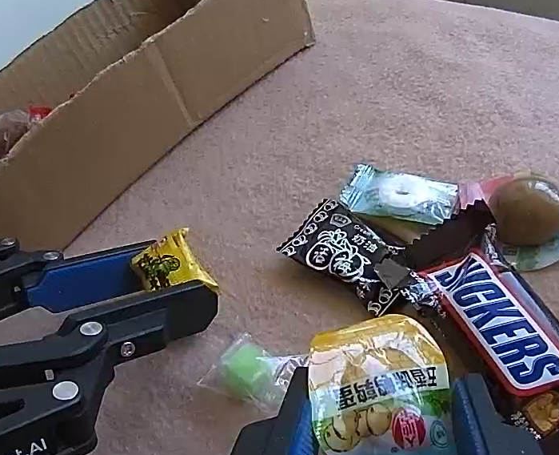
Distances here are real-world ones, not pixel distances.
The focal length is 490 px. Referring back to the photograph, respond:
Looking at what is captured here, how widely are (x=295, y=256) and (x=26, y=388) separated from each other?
0.102 metres

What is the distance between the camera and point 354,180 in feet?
0.609

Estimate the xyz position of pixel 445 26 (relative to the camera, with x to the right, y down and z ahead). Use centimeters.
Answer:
(9.2, -11.9, 25.9)

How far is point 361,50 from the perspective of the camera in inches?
10.58

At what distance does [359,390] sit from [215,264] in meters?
0.103

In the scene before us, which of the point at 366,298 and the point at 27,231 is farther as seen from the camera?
the point at 27,231

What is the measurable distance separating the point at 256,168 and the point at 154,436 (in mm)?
127

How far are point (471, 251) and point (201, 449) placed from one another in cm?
10.6

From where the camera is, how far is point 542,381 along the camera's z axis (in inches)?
4.23

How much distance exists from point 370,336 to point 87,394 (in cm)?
7.4

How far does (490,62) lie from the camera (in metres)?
0.226

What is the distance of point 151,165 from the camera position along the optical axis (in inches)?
10.23

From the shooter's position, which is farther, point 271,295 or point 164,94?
point 164,94

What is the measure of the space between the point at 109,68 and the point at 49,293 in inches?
4.20

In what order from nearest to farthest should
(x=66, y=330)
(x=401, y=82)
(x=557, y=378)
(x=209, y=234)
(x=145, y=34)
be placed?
1. (x=557, y=378)
2. (x=66, y=330)
3. (x=209, y=234)
4. (x=401, y=82)
5. (x=145, y=34)

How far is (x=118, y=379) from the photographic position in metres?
0.172

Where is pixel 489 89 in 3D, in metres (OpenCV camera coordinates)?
(0.097, -0.067, 0.211)

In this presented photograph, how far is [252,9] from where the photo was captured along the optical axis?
0.832ft

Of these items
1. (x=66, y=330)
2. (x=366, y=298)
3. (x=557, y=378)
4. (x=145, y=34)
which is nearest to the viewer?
(x=557, y=378)

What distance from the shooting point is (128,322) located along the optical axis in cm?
14.7

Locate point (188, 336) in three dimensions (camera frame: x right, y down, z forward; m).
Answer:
(-0.032, 0.037, 0.166)

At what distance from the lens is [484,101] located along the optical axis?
0.207 m

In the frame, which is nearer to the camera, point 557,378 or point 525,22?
point 557,378
